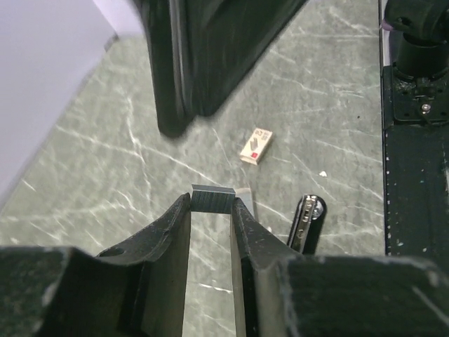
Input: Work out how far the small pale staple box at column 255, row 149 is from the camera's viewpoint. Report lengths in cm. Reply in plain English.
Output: About 41.7 centimeters.
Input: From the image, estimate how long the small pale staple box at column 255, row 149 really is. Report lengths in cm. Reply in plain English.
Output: It measures roughly 5.8 centimeters.
